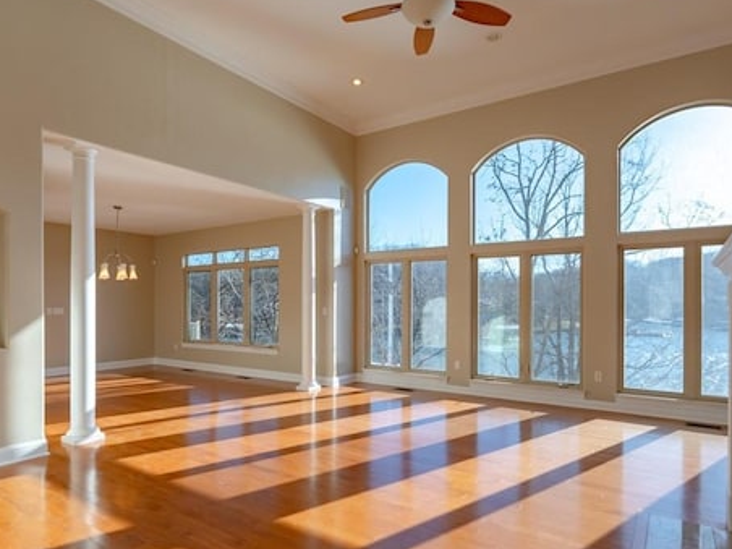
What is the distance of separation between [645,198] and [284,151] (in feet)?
15.3

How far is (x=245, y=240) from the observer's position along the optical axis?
30.3 feet

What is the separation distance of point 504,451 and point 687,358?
9.16 feet

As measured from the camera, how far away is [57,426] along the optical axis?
5108 mm

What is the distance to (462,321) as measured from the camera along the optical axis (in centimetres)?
709

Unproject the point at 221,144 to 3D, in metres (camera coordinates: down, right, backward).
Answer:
(-1.52, -1.71, -5.84)

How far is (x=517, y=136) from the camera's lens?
6715mm

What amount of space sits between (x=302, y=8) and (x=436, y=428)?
4493 mm

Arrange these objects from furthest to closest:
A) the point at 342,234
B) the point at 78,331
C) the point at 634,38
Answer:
the point at 342,234, the point at 634,38, the point at 78,331

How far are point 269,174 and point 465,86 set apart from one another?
294cm

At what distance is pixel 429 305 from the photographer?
756 centimetres

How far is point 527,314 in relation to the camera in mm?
6556

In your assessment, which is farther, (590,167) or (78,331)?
(590,167)

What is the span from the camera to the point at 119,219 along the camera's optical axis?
8.93 meters

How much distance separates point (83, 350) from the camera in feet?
15.1

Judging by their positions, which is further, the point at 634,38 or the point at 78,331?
the point at 634,38

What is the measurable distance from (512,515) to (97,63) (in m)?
5.19

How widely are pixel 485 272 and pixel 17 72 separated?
568 cm

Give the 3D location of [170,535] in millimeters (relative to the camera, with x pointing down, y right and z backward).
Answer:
(1502, -1118, -2714)

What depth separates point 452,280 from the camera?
7210 millimetres

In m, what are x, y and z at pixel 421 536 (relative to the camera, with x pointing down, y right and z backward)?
(1.51, 0.32, -2.68)

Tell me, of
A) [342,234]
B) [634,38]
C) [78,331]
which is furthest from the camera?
[342,234]
